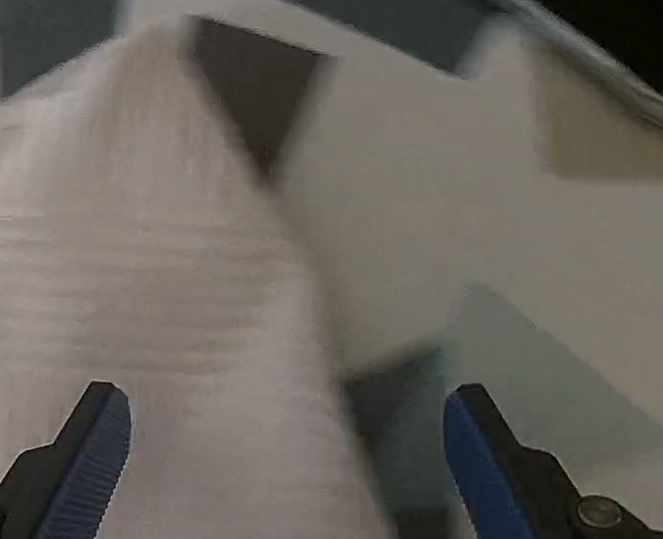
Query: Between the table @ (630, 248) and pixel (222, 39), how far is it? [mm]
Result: 153 millimetres or so.
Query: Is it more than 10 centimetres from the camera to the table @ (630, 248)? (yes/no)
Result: yes
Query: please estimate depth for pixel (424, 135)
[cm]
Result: I'd estimate 17.3 centimetres.
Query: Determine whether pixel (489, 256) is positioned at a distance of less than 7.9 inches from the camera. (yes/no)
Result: yes
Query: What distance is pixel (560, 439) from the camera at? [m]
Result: The camera is 0.137 metres from pixel (560, 439).
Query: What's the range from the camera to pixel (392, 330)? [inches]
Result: I'd estimate 6.0 inches.
